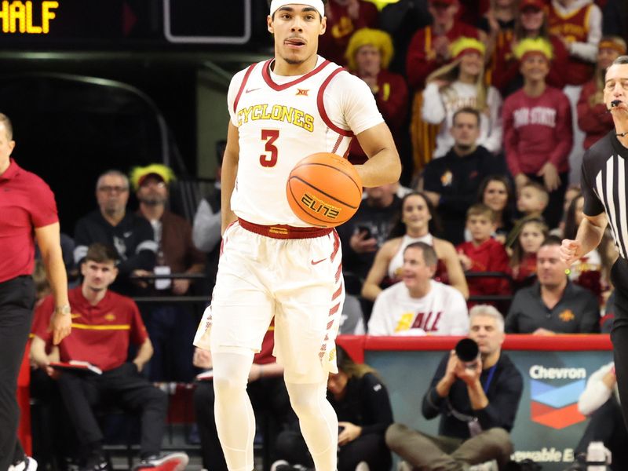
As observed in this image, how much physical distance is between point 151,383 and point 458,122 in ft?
16.9

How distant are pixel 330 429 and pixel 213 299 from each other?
0.86 meters

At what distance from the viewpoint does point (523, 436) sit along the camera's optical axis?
1634 centimetres

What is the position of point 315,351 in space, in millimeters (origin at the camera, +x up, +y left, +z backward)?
(-522, -5, -11228)

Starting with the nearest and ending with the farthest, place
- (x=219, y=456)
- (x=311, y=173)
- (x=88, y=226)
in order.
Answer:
1. (x=311, y=173)
2. (x=219, y=456)
3. (x=88, y=226)

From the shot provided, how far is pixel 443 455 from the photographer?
15146 mm

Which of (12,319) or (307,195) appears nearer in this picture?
(307,195)

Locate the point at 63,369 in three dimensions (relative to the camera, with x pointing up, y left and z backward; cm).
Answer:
(-89, 166, -1651)

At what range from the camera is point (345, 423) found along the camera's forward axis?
15540mm

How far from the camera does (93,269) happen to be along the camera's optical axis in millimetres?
17588

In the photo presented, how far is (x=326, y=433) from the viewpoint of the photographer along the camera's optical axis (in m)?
11.5

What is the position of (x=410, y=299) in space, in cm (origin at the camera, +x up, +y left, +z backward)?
(-46, -69, -1790)

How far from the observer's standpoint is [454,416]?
1577cm

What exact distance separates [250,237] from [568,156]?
440 inches

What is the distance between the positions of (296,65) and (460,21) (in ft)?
40.2

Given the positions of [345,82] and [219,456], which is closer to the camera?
[345,82]

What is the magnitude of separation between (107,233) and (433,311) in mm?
3768

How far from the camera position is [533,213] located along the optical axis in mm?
20679

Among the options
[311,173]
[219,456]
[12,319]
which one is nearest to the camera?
[311,173]

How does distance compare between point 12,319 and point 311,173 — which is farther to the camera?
point 12,319

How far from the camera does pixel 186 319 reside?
19.0m

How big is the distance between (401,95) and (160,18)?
399 cm

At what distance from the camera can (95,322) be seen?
1743 cm
